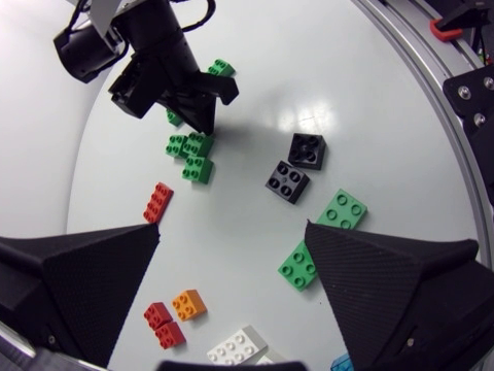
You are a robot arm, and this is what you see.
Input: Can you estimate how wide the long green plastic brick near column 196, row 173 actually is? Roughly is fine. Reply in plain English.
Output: Around 33 mm, I'd say.
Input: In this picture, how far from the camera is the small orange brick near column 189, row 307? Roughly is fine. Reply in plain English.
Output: 235 mm from the camera.
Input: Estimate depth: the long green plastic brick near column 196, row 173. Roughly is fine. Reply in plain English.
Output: 294 mm.
